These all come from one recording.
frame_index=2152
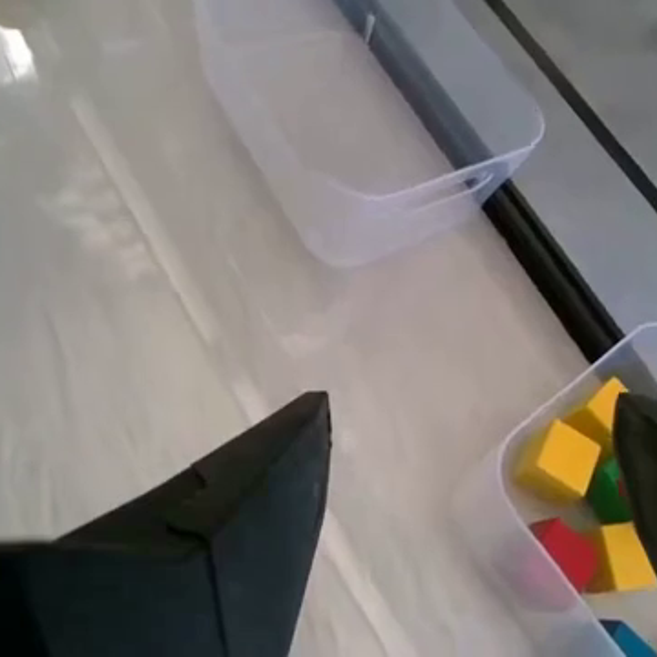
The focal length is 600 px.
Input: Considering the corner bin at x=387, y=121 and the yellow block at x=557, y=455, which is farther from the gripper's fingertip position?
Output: The corner bin
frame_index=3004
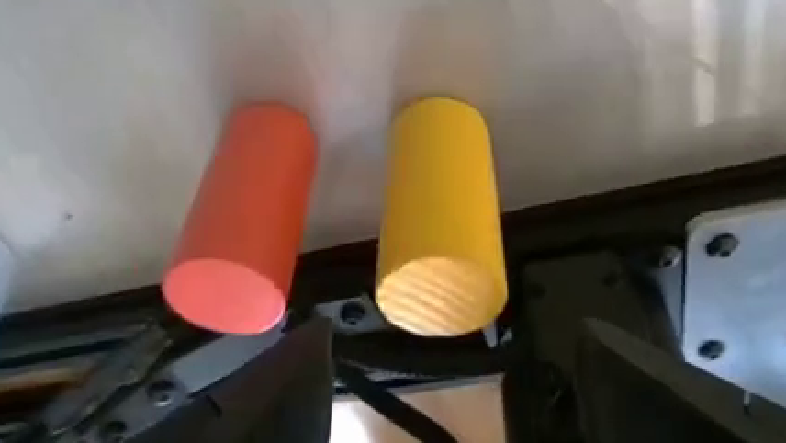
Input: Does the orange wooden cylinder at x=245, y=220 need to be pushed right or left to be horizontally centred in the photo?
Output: Right
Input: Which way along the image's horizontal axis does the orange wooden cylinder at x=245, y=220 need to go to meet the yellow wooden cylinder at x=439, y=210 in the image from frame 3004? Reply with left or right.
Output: Right
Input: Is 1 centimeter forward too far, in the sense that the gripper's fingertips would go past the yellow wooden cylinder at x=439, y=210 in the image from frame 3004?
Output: No
